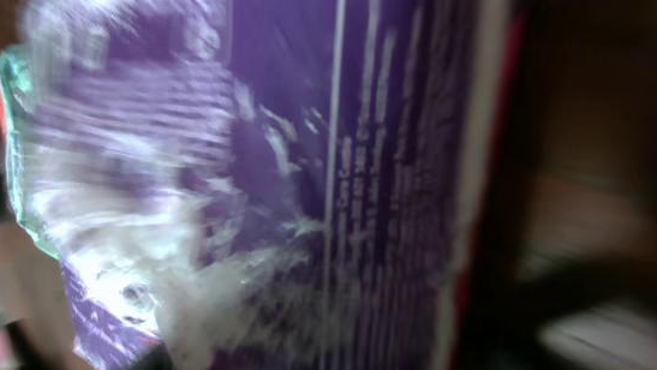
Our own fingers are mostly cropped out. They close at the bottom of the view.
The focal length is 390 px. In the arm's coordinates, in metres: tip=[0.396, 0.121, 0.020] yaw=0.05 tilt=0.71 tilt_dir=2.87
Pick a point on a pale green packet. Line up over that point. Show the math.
Pale green packet: at (11, 64)
Going straight down, the gripper lands at: (317, 357)
Error right in the image ≈ -0.133 m
Error up in the image ≈ 0.078 m
Image right, in the arm's axes = (cos(yaw), sin(yaw)) = (cos(0.05), sin(0.05)) = (0.999, 0.050)
Image up, in the arm's axes = (-sin(yaw), cos(yaw)) = (-0.050, 0.999)
Move = error right * image right + error up * image up = -0.133 * (0.999, 0.050) + 0.078 * (-0.050, 0.999) = (-0.137, 0.071) m
Target = tip + move = (0.396, 0.121) + (-0.137, 0.071) = (0.259, 0.192) m
Distance to move = sqrt((-0.137)^2 + 0.071^2) = 0.154 m
Lined up before moving (within 0.02 m)? 0.154 >= 0.02, so no
